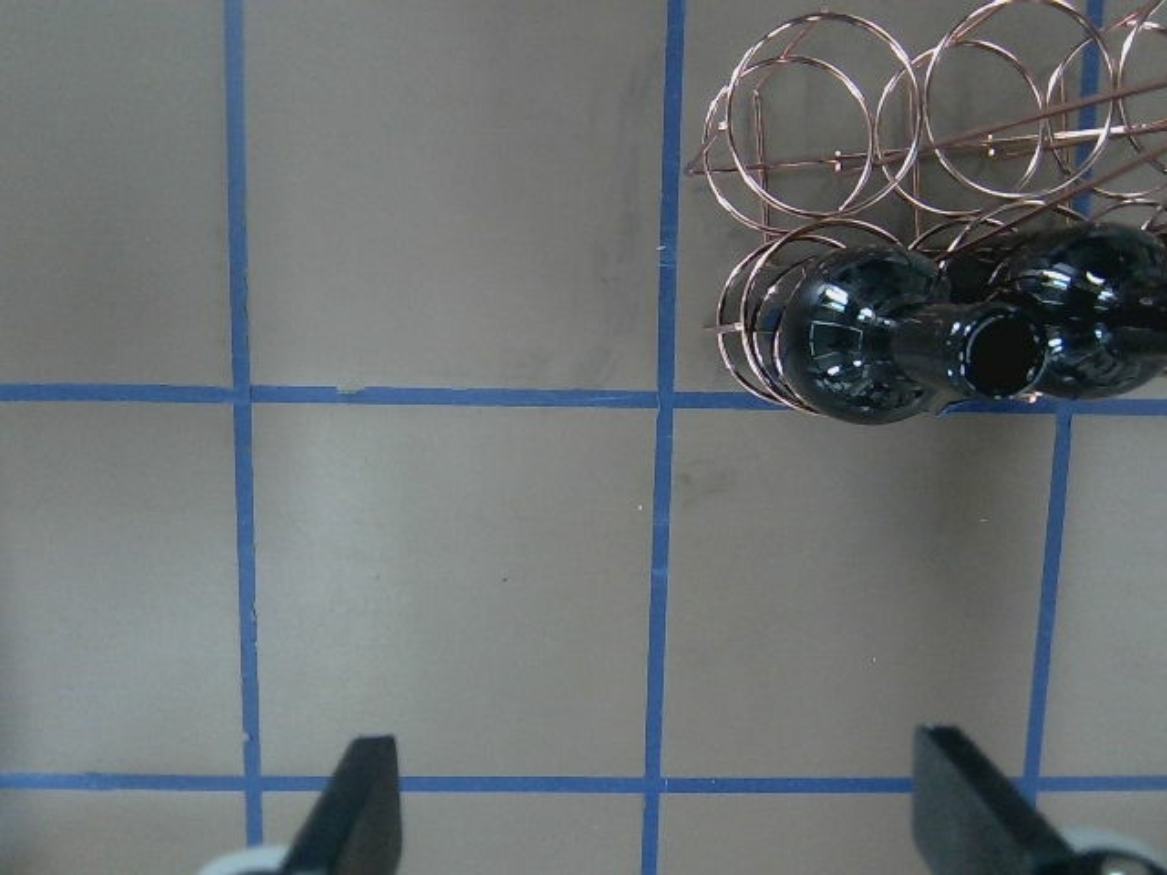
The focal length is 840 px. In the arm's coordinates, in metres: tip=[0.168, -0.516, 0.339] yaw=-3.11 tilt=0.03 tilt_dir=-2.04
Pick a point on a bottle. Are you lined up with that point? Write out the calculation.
Bottle: pixel (872, 341)
Where the gripper would land: (602, 497)
Error right in the picture ≈ 0.094 m
Error up in the picture ≈ 0.082 m
Picture right, in the arm's axes = (cos(yaw), sin(yaw)) = (cos(-3.11), sin(-3.11)) = (-1.000, -0.032)
Picture up, in the arm's axes = (-sin(yaw), cos(yaw)) = (0.032, -1.000)
Move = error right × picture right + error up × picture up = 0.094 × (-1.000, -0.032) + 0.082 × (0.032, -1.000) = (-0.091, -0.085) m
Target = tip + move = (0.168, -0.516) + (-0.091, -0.085) = (0.077, -0.601) m
Length of the move = √((-0.091)² + (-0.085)²) = 0.125 m
Lined up (within 0.02 m)? 0.125 ≥ 0.02, so no
